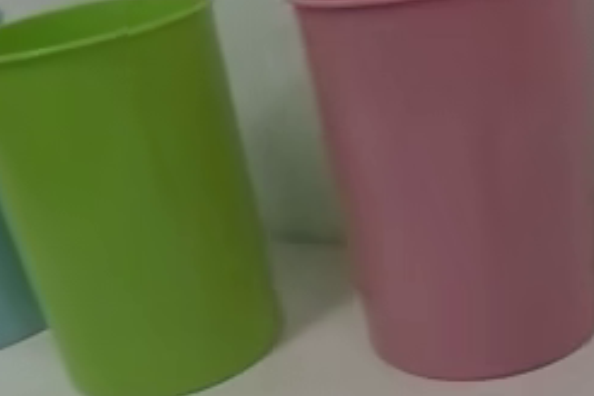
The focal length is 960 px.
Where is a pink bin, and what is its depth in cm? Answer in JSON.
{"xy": [457, 121], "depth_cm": 48.3}
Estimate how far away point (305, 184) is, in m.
0.745
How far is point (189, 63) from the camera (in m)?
0.534
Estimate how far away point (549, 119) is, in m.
0.500
